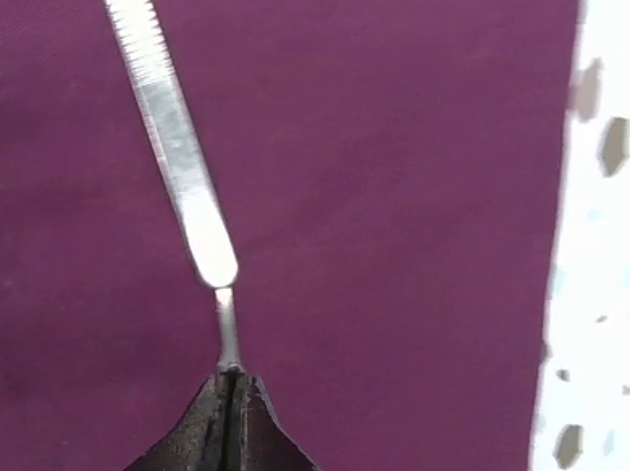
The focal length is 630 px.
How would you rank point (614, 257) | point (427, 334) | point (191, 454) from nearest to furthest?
point (191, 454) → point (427, 334) → point (614, 257)

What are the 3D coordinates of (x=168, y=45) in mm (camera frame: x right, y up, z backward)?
(-38, 49, -165)

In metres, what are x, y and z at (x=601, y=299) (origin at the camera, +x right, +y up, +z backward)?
(0.106, -0.024, -0.240)

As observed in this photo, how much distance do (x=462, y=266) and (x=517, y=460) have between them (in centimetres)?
8.8

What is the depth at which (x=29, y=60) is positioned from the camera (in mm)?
155

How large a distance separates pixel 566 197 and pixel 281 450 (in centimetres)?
16.3

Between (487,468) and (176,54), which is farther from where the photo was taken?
(487,468)

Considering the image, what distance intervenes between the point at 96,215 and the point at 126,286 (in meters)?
0.022

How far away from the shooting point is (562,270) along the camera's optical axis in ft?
0.756

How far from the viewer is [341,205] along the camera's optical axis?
0.193 m

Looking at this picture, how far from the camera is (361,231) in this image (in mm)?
197

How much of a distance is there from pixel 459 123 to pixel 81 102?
0.366 ft

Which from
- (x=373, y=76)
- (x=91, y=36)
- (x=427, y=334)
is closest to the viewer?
(x=91, y=36)

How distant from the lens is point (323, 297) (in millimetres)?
198

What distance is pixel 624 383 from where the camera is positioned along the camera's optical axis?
0.255 metres

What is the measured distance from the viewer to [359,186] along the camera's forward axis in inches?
7.63

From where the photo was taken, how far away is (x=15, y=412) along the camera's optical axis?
0.173m

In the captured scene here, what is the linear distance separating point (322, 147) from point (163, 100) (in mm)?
47

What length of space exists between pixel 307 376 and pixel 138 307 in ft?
0.198

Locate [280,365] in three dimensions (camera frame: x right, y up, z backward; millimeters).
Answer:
(-11, -42, -199)

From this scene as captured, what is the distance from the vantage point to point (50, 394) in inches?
6.92

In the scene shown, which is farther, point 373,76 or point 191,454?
point 373,76
